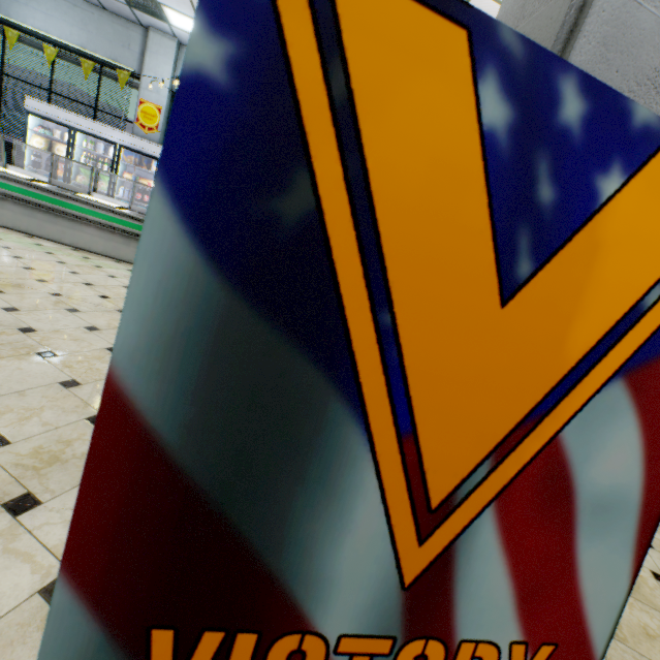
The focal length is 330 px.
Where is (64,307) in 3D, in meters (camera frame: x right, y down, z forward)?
(-2.57, -0.22, 3.20)

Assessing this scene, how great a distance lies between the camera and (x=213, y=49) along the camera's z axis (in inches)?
12.6

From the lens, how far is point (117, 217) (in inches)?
206

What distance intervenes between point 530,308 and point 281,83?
15.7 inches

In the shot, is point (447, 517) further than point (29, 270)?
No

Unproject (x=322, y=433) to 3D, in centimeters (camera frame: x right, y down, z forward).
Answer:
(-1, 13, 40)

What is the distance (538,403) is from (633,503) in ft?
0.89

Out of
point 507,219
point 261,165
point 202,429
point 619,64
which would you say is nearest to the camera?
point 261,165

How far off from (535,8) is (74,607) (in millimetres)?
2219

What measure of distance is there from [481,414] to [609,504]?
295mm

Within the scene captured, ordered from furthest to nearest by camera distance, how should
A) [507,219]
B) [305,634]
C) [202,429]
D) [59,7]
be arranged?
[59,7] > [305,634] > [507,219] > [202,429]

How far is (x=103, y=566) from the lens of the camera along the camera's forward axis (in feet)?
1.22

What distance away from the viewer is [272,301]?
1.20ft

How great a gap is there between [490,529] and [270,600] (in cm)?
32

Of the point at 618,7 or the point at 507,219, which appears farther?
the point at 618,7

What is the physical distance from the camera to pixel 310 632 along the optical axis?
44 cm

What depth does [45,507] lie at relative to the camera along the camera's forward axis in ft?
4.53

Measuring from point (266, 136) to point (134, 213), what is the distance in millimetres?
6580

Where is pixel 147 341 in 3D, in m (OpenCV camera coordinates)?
(-0.19, 0.01, 0.35)

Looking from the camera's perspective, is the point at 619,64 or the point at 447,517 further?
the point at 619,64

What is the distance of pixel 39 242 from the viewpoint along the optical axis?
5.01m

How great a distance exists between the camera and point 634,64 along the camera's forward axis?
47.8 inches

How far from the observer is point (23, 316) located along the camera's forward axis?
9.13ft
